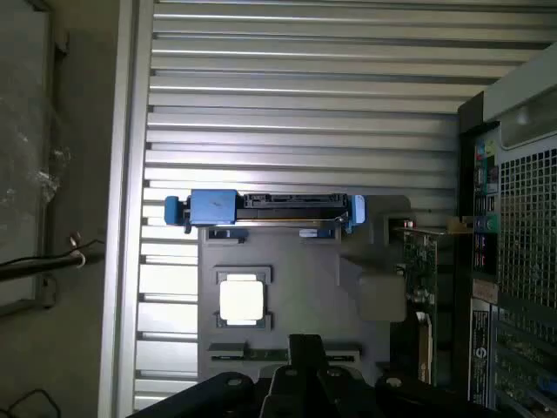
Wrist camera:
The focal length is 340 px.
Distance of point (16, 274) from the lens?
0.394 m
Given point (30, 240) and point (267, 243), return the one closer to the camera.
point (267, 243)
Which is nearer to us in this shot, point (375, 191) or point (515, 138)?
point (515, 138)
how about point (43, 380), is it farther than 2.6 m from the camera
Write 1 for yes and 0 for no.
0
What is the distance between the camera and point (530, 190)?
0.259 m
What is the distance between point (375, 191) and point (30, 240), measured point to point?
1.158 m
